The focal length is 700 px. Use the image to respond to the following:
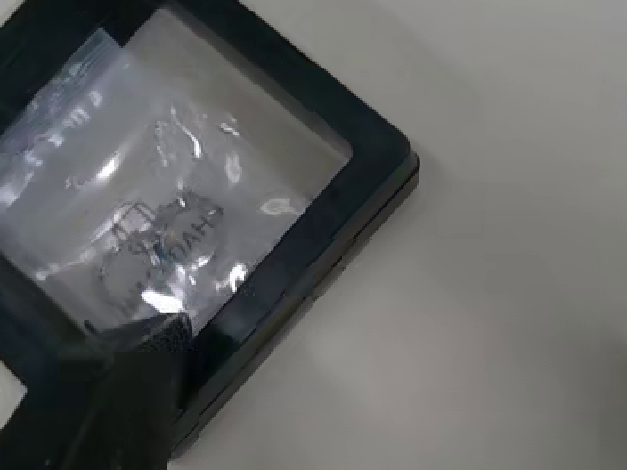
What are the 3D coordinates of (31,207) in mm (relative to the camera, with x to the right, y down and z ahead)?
(-51, -5, 134)

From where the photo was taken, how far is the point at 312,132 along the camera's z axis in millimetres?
122

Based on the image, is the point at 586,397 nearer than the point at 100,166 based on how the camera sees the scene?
Yes

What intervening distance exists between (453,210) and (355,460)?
0.146 ft

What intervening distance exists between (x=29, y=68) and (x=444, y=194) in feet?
0.241

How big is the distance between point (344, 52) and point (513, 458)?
2.97 inches

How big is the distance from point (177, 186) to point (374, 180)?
0.127ft

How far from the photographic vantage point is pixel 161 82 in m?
0.132

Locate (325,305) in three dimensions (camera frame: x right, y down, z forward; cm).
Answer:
(0.2, 1.2, 12.0)

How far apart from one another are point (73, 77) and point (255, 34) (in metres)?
0.037

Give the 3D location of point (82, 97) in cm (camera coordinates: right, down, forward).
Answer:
(-4.1, -2.5, 13.1)

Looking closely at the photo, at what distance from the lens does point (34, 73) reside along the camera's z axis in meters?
0.125

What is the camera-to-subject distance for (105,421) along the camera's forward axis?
0.230ft

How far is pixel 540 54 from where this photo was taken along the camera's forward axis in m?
0.121

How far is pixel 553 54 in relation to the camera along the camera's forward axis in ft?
0.394

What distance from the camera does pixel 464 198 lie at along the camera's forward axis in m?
0.119

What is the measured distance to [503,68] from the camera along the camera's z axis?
0.122m

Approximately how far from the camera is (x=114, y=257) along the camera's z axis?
127 mm
